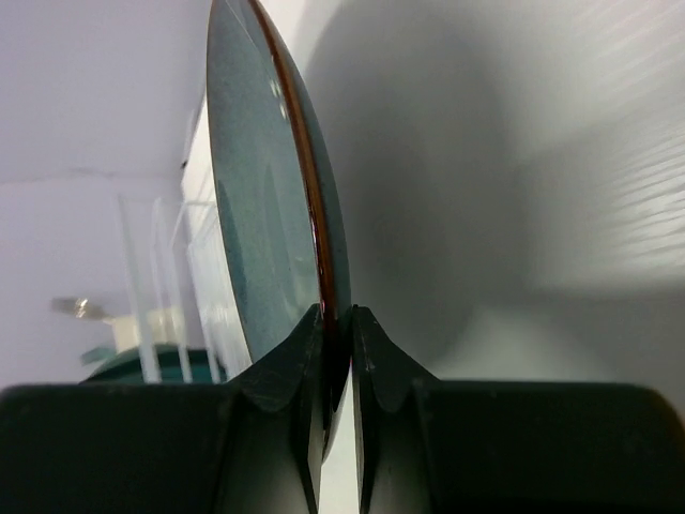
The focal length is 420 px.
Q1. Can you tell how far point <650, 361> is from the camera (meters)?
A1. 0.112m

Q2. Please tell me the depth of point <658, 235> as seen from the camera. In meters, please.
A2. 0.105m

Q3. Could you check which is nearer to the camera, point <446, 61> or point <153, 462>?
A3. point <153, 462>

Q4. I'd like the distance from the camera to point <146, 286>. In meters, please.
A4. 0.761m

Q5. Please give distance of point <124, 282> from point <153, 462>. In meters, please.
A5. 0.815m

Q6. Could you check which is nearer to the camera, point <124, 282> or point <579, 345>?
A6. point <579, 345>

